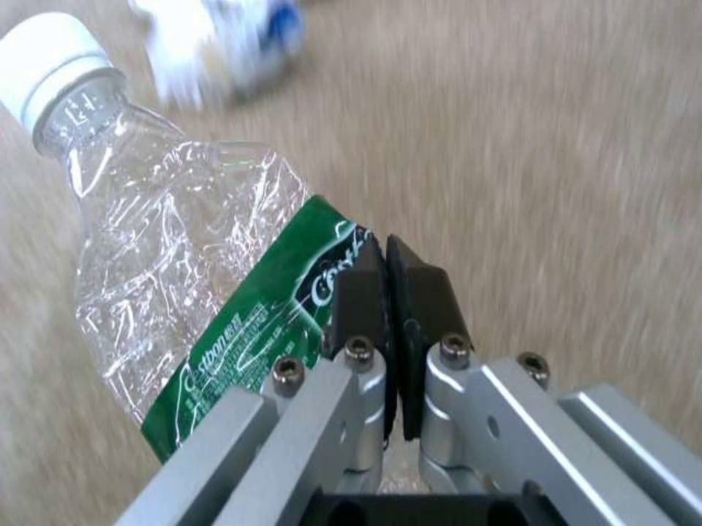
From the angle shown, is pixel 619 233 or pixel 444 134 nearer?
pixel 619 233

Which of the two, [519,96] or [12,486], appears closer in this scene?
[12,486]

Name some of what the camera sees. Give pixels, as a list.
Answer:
- crumpled plastic bottle [197,292]

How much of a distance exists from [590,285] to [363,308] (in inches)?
6.57

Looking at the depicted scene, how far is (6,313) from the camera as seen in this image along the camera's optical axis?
25.8 centimetres

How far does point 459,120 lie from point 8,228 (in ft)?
1.236

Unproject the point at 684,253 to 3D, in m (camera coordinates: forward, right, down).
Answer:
(0.203, 0.193, -0.004)

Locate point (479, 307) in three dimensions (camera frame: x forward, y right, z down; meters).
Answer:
(0.208, 0.075, 0.020)

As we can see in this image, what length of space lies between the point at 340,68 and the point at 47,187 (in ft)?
0.895

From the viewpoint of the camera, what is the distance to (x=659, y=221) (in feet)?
0.700

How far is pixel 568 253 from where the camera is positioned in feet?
0.701

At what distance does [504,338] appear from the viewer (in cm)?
19.9

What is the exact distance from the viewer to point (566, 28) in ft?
0.973

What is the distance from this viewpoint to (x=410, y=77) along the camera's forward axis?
0.982 feet

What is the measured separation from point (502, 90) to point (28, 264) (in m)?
0.387

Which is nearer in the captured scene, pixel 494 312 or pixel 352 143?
pixel 494 312

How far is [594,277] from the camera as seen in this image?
20.5cm

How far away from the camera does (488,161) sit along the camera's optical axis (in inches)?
9.89
